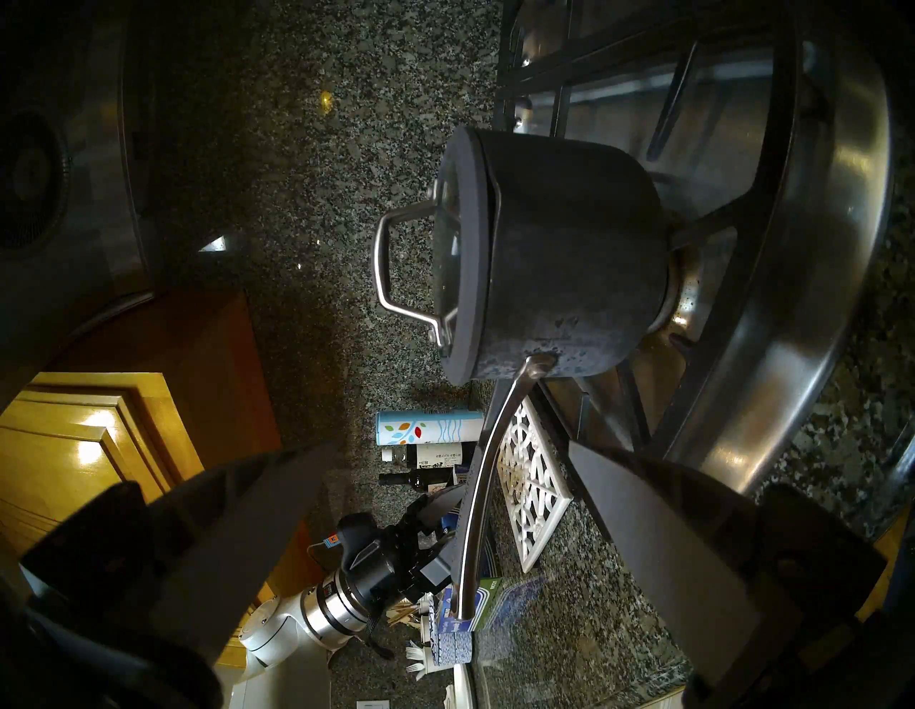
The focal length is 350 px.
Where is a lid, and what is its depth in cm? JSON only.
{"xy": [462, 190], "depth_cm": 15.1}
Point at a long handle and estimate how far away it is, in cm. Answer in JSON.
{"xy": [538, 365], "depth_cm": 17.7}
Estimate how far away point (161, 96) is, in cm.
42.5
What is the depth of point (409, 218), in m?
0.213
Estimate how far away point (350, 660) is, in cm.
108.2
